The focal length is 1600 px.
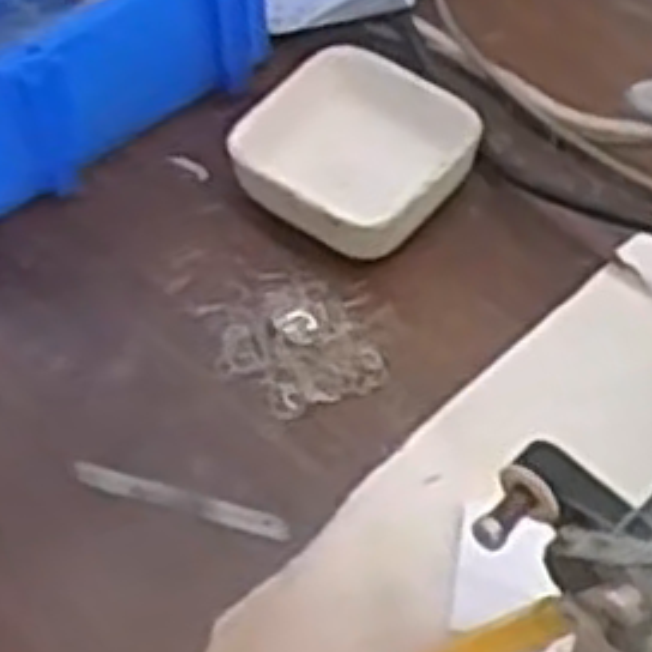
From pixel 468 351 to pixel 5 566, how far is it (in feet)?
0.631

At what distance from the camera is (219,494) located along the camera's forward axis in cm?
59.1

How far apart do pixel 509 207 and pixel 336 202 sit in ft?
0.265

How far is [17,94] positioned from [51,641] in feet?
0.690

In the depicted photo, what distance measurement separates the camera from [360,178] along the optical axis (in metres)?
0.665

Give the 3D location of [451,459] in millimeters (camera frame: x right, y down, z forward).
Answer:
(47, 49, 590)

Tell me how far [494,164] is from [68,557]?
0.255 metres

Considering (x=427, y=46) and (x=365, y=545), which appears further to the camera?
(x=427, y=46)

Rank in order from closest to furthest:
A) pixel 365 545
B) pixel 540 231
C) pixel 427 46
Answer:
pixel 365 545, pixel 540 231, pixel 427 46

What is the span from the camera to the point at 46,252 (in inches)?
25.95

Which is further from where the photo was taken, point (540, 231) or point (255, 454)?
point (540, 231)

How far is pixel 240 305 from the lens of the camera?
0.640m

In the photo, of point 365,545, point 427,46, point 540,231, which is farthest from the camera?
point 427,46

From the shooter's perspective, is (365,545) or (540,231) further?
(540,231)

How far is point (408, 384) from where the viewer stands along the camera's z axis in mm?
614

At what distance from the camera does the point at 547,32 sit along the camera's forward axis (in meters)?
0.757

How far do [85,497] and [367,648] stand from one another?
0.391 feet

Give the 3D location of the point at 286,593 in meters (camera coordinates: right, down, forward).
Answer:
(-0.014, 0.094, 0.558)

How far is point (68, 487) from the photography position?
0.588m

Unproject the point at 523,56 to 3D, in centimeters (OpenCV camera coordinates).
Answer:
(9.5, -12.9, 76.2)

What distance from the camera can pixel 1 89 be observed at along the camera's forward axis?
618 mm

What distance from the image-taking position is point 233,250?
2.166 feet

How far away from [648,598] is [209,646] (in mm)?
191
